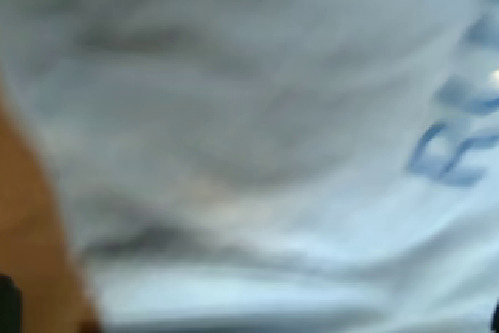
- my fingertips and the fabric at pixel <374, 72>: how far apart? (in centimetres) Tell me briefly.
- Measured at the fingertips, my distance to the fabric at pixel <374, 72> is 11 cm.
